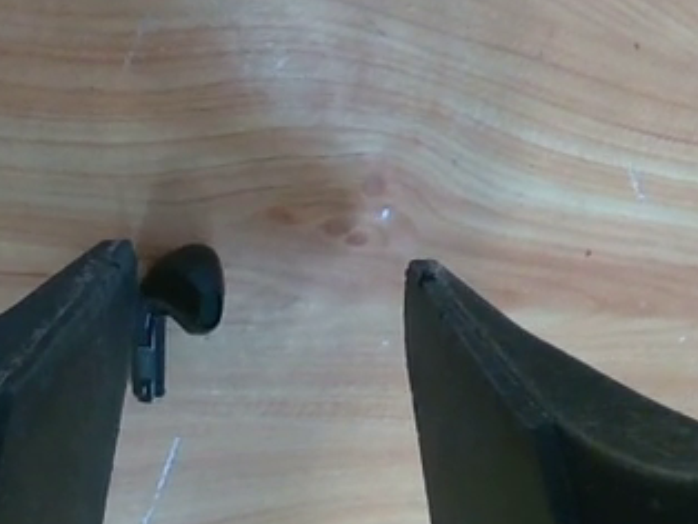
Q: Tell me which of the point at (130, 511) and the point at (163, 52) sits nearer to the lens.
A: The point at (163, 52)
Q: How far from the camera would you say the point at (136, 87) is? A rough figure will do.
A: About 140 mm
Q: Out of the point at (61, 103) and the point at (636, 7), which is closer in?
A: The point at (61, 103)
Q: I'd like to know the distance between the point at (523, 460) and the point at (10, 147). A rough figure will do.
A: About 96 mm
